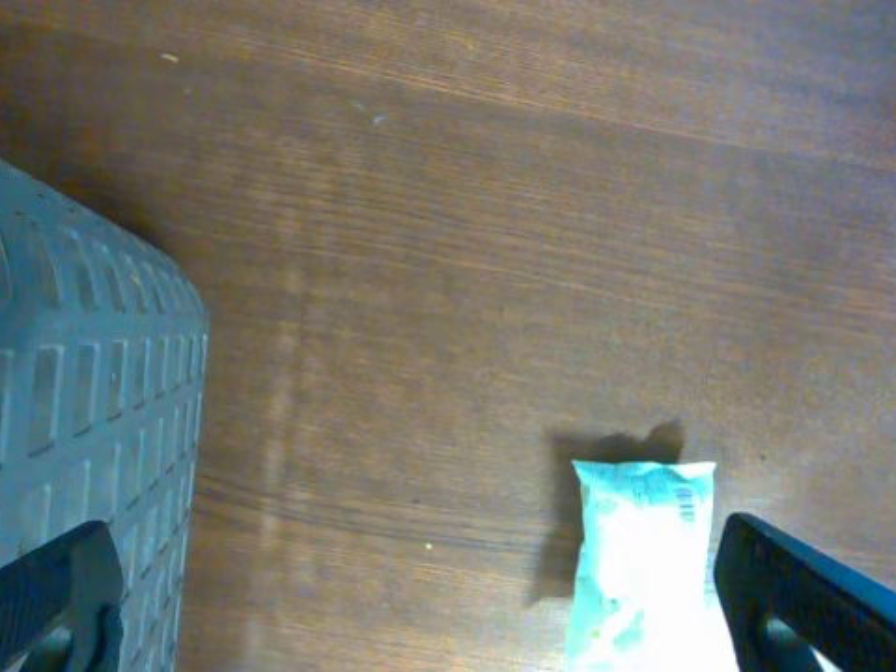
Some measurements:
### How far sideways must you move the gripper to be aligned with the teal packet @ x=646, y=497? In metres, please. Number only. Use signs: + is right.
0.125

### left or right of the gripper, the barcode @ x=684, y=493?
right

### Along the approach axis only, how far from the fingertips to the teal packet @ x=646, y=497? In metres, please. Number only.
0.193

